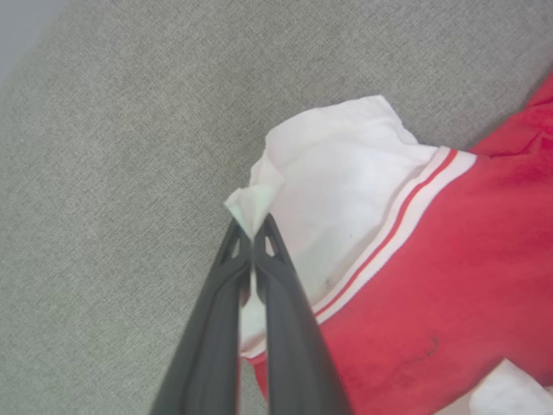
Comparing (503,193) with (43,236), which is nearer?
(503,193)

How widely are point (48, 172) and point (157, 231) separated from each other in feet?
0.290

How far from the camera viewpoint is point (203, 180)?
174 mm

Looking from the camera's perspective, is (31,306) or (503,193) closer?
(503,193)

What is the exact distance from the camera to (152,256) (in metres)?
0.179

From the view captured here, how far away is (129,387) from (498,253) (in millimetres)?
250

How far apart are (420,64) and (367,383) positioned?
194mm

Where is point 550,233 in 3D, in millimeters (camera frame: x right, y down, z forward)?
(162, 16, 165)

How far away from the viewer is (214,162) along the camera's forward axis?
17.3cm

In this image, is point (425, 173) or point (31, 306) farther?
point (31, 306)

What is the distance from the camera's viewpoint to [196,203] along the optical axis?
0.575 feet

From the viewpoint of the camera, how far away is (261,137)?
17.1cm

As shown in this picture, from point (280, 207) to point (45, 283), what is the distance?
0.557 ft

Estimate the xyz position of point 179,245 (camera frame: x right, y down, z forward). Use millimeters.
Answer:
(-61, 24, 177)

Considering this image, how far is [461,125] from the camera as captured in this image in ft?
0.544

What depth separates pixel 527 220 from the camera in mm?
164

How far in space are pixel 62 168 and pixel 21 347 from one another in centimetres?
13.2

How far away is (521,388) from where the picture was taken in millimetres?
168

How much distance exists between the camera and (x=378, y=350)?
0.565 feet

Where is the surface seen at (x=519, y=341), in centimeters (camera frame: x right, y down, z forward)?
(15.0, 8.3, 17.3)

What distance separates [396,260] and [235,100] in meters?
0.137
